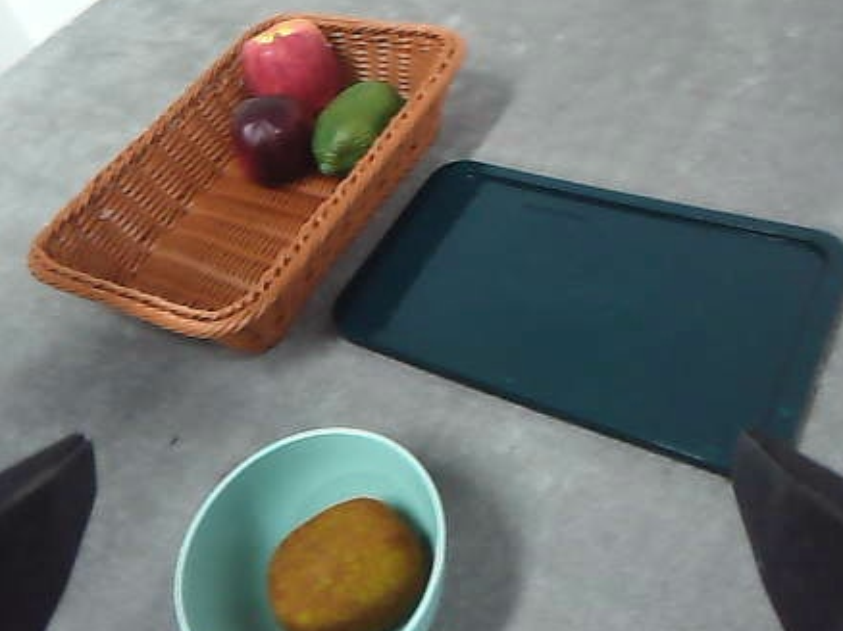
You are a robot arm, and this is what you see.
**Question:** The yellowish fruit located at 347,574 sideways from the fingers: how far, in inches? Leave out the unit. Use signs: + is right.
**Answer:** -1.2

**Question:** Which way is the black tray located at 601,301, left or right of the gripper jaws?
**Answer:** right

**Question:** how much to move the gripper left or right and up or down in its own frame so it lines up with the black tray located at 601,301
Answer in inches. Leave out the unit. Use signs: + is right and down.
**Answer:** [4.2, 5.2]

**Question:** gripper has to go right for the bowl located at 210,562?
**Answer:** Nope

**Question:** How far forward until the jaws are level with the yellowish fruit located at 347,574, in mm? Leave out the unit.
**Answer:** 197

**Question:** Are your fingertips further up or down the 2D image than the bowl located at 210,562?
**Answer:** Up

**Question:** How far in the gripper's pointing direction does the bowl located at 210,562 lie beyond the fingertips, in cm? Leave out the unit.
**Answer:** 21.5

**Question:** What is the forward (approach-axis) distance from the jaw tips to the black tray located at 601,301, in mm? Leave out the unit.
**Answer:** 342

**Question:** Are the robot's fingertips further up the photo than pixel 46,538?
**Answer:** Yep

